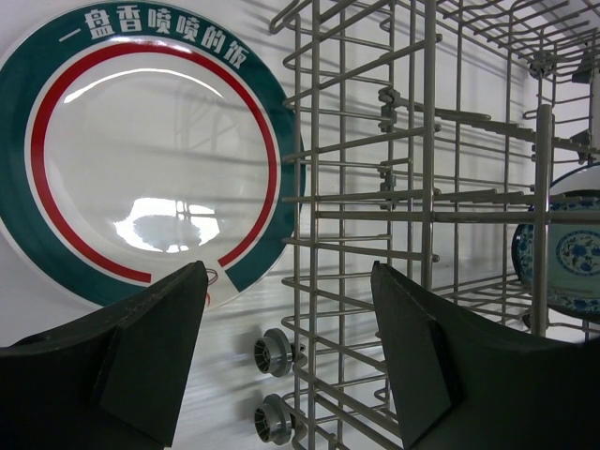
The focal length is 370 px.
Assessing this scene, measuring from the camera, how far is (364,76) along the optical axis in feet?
1.167

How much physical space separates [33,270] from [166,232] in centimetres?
7.8

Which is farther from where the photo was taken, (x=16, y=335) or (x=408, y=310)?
(x=16, y=335)

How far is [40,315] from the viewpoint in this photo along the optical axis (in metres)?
0.210

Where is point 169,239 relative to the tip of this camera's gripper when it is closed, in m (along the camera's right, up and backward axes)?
(-0.085, 0.009, -0.101)

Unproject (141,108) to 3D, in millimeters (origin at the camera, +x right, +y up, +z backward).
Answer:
(-106, 77, -238)

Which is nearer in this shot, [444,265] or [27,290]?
[27,290]

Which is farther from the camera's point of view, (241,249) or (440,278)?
(440,278)

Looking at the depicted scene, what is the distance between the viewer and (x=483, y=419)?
6.4 centimetres

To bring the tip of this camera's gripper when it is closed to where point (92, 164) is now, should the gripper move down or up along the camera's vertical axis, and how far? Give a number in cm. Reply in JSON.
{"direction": "up", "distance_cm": 5.6}

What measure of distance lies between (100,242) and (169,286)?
139mm

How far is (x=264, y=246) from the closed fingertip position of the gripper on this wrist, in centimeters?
13.4

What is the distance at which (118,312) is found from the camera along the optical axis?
92 mm

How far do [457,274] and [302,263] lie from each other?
0.764 feet

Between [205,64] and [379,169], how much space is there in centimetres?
16.7

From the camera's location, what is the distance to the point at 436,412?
8.1cm

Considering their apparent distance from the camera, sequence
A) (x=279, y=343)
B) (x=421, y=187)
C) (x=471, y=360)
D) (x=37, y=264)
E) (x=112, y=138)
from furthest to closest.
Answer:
(x=421, y=187) > (x=279, y=343) > (x=112, y=138) > (x=37, y=264) > (x=471, y=360)

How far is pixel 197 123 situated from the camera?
0.853ft

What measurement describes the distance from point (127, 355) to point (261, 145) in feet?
0.729

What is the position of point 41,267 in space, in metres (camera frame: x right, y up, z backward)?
(-0.139, -0.022, -0.193)

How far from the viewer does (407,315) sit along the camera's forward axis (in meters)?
0.102

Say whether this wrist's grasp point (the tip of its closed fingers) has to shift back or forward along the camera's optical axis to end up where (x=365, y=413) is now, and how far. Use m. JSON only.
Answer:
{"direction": "forward", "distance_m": 0.051}

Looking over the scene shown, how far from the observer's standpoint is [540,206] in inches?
5.13

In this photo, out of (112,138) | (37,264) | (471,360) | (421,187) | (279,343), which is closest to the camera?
(471,360)

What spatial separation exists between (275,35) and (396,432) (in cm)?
29.4

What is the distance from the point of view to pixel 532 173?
22.39 inches

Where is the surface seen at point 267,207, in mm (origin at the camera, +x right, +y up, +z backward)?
(-28, 14, -289)
